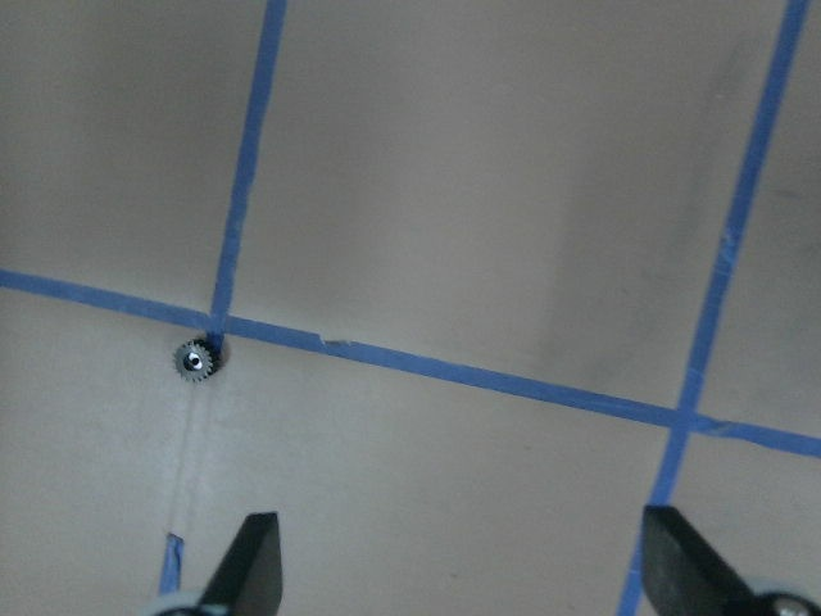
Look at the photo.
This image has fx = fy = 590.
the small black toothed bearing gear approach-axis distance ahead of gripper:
15.3 cm
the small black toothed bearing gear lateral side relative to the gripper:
Left
